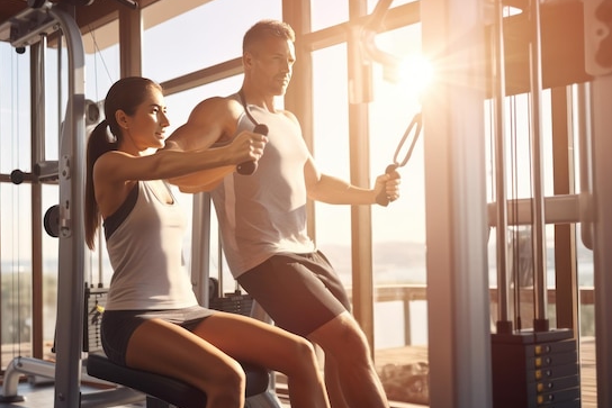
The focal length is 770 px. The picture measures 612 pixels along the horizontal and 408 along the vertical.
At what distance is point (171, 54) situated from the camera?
465 centimetres

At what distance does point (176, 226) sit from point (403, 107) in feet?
5.27

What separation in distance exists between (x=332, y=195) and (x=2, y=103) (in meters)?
3.81

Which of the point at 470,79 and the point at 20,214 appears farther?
the point at 20,214

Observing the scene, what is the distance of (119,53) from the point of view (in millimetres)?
5049

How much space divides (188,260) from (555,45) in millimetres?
2952

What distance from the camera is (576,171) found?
287 centimetres

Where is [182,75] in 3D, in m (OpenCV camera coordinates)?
(-0.71, -0.74, 4.47)

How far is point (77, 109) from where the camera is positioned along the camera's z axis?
2862 millimetres

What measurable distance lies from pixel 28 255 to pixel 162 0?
2.06 metres

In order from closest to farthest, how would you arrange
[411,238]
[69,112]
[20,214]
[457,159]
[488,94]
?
[457,159] → [488,94] → [69,112] → [411,238] → [20,214]

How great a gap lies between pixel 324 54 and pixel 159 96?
5.71 ft

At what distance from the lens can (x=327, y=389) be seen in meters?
2.04

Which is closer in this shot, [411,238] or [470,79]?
[470,79]

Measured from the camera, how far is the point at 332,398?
2024 millimetres

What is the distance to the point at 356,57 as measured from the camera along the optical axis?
1416mm

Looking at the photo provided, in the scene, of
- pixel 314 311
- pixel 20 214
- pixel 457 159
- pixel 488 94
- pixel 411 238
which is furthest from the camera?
pixel 20 214

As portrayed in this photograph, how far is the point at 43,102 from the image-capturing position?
3.49 metres

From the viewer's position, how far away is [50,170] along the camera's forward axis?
3.34m

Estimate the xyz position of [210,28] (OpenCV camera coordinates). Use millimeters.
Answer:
(-535, -987, 4342)

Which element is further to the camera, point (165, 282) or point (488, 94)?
point (165, 282)

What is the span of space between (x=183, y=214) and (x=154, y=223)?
13 cm

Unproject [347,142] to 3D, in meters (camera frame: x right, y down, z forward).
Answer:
(0.19, -0.29, 3.62)
